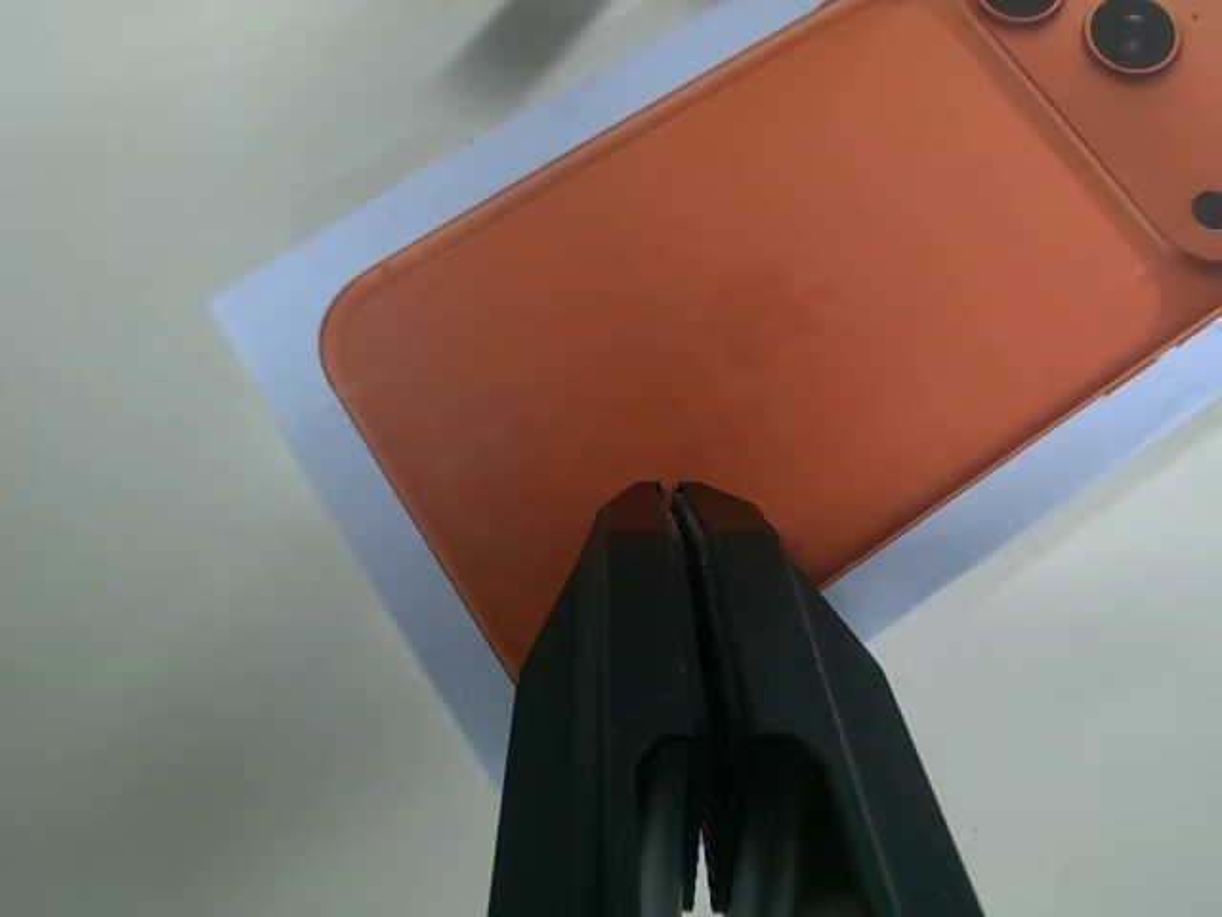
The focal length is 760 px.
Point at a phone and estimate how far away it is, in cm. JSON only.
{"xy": [816, 287], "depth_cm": 10.8}
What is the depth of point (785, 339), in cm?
10.7
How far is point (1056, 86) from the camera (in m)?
0.12
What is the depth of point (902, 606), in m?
0.10
